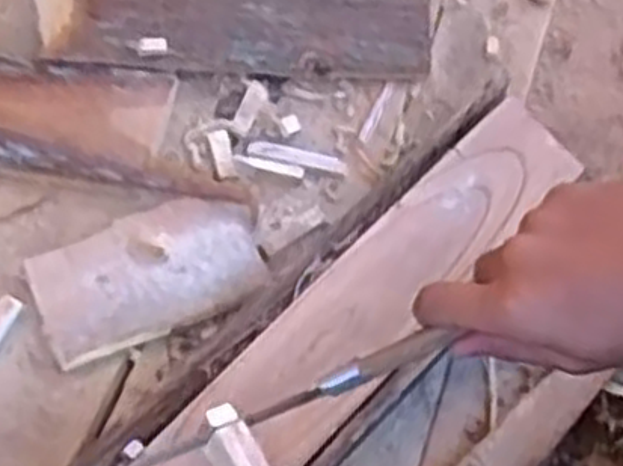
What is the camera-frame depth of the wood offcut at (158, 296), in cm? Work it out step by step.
Edge pixels: (38, 318), (254, 232)
True size across the view ~ 12.9 cm
Apparent size = sqrt((254 - 38)**2 + (318 - 232)**2) = 232 px
Focal length ~ 1070 px
Distance = focal length * true size / apparent size = 1070 * 12.9 / 232 = 59.5 cm
